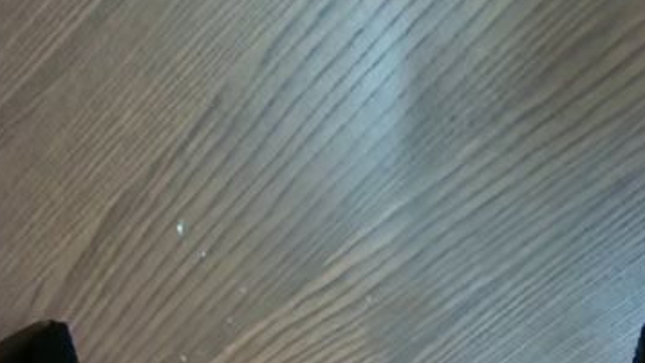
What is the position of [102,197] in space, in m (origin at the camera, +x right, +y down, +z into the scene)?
(-0.144, 0.010, 0.391)

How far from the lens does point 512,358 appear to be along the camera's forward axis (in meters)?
0.354

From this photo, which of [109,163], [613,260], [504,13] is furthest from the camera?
[109,163]

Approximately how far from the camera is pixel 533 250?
0.333 metres

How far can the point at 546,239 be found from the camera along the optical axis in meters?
0.329

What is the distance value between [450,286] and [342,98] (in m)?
0.128

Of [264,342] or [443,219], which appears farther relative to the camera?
[264,342]

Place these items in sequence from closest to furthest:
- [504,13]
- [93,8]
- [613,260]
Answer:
[504,13], [613,260], [93,8]

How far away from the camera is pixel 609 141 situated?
1.007 feet

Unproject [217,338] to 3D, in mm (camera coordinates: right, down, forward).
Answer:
(-69, 103, 398)

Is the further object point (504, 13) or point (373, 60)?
point (373, 60)

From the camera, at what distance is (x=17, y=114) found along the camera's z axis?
38.9 cm

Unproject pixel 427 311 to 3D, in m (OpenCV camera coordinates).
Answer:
(0.064, 0.078, 0.358)

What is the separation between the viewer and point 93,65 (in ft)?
1.202

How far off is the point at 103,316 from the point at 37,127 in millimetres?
136

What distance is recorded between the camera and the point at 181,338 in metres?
0.405

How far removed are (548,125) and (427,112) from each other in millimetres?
66

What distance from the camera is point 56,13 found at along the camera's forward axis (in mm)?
363

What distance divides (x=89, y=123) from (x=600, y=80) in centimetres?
30.6

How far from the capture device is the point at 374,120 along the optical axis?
334 mm

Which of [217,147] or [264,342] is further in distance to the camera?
[264,342]

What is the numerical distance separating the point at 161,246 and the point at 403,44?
0.203 metres

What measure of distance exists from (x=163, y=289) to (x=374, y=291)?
14.2 cm
